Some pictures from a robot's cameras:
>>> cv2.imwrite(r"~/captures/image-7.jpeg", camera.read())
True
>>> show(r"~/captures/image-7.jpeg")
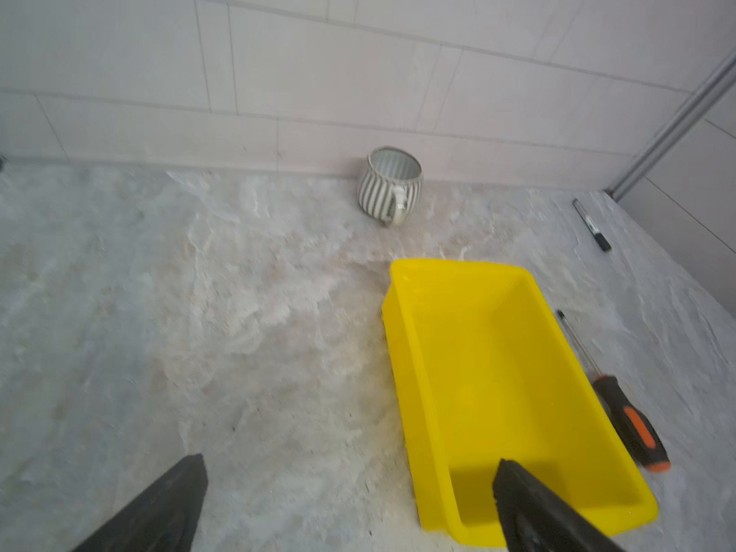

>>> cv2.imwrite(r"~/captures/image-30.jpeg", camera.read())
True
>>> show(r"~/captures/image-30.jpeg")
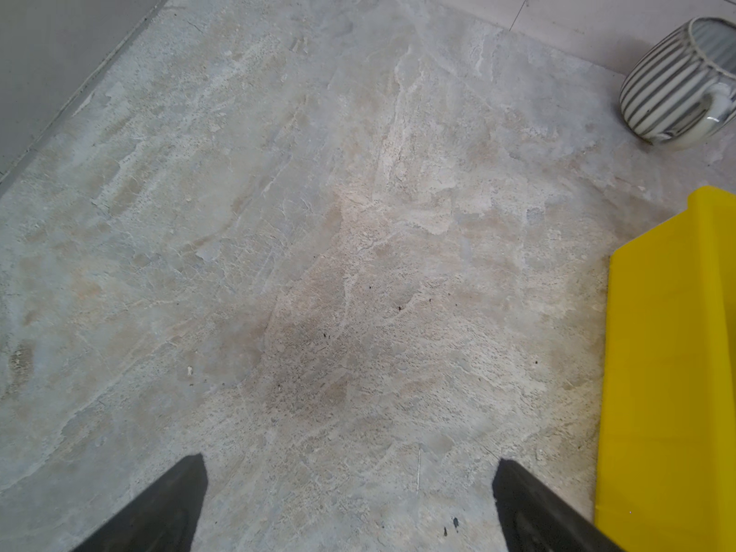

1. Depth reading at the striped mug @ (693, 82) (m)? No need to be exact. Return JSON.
{"value_m": 0.27}
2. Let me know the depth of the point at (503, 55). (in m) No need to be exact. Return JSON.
{"value_m": 0.35}
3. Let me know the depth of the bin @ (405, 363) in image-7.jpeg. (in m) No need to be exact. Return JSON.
{"value_m": 0.29}
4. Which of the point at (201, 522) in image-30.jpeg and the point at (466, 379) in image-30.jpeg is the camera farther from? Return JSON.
{"value": "point at (466, 379) in image-30.jpeg"}
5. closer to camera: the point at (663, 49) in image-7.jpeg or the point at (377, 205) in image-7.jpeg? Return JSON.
{"value": "point at (377, 205) in image-7.jpeg"}
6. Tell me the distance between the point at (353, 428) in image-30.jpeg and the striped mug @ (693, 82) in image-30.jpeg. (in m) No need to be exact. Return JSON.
{"value_m": 0.38}
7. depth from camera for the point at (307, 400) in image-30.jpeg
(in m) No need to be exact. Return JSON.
{"value_m": 0.19}
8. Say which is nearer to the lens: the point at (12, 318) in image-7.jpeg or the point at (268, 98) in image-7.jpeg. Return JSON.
{"value": "point at (12, 318) in image-7.jpeg"}
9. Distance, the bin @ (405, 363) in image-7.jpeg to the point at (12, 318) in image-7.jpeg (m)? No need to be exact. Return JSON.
{"value_m": 0.37}
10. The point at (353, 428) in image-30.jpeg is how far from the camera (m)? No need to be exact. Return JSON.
{"value_m": 0.19}
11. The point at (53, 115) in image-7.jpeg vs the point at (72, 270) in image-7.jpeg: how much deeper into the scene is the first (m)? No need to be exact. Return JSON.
{"value_m": 0.06}
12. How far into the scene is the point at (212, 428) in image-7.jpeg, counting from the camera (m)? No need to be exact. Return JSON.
{"value_m": 0.26}
